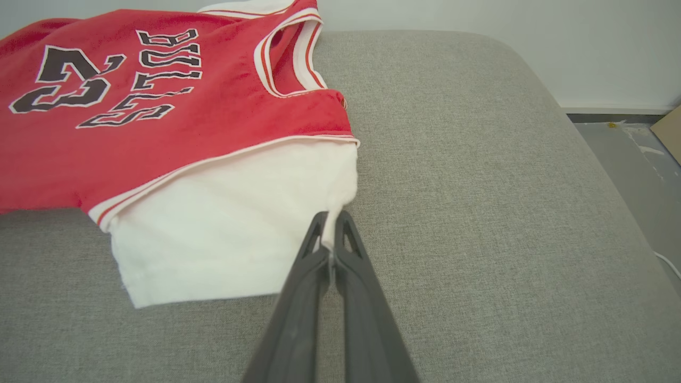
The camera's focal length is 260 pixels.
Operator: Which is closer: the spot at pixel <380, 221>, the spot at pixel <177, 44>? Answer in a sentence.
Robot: Of the two, the spot at pixel <380, 221> and the spot at pixel <177, 44>, the one nearest the camera is the spot at pixel <380, 221>.
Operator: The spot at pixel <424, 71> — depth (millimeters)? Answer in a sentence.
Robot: As far as I can tell, the spot at pixel <424, 71> is 291 millimetres from the camera.
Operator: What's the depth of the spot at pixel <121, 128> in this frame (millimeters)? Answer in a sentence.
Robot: Seen from the camera, the spot at pixel <121, 128> lies at a depth of 202 millimetres.
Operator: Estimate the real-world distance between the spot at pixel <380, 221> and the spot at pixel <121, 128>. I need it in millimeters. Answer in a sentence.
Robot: The spot at pixel <380, 221> and the spot at pixel <121, 128> are 218 millimetres apart.
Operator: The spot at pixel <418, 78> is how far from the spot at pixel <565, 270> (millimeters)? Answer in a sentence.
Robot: The real-world distance between the spot at pixel <565, 270> and the spot at pixel <418, 78> is approximately 226 millimetres.
